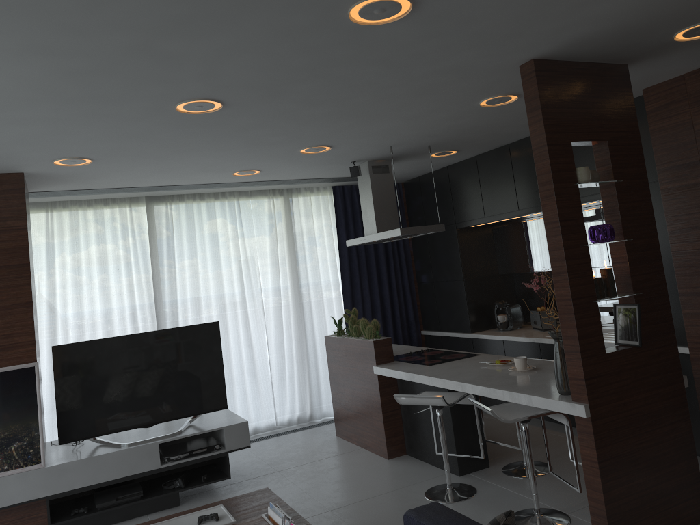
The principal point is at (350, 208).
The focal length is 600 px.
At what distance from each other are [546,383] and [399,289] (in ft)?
11.9

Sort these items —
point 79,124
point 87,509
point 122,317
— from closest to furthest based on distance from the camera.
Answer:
point 79,124 → point 87,509 → point 122,317

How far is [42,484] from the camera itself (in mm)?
4066

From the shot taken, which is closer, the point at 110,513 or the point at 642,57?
the point at 642,57

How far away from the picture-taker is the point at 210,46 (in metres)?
2.51

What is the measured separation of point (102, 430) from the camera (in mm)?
4452

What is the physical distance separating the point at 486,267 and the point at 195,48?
4730mm

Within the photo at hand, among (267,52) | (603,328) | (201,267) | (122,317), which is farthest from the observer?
(201,267)

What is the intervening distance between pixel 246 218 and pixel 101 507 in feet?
10.2

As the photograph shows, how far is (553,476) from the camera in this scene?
13.6ft

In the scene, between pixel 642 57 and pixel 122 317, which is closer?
pixel 642 57

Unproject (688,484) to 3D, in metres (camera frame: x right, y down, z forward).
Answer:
(1.81, 1.47, 3.23)

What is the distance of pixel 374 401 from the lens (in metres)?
5.09

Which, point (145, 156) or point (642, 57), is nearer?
point (642, 57)

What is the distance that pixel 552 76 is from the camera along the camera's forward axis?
127 inches

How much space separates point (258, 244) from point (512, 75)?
12.5 ft

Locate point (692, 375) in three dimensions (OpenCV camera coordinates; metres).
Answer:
(2.34, 1.14, 4.14)

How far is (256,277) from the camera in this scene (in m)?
6.48

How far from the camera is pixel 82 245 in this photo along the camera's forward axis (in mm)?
5851

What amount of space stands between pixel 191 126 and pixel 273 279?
316 cm

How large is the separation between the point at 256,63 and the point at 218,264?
12.6ft

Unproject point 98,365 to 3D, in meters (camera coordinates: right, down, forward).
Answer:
(-1.87, 1.17, 4.50)

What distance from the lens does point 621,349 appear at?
3.17m
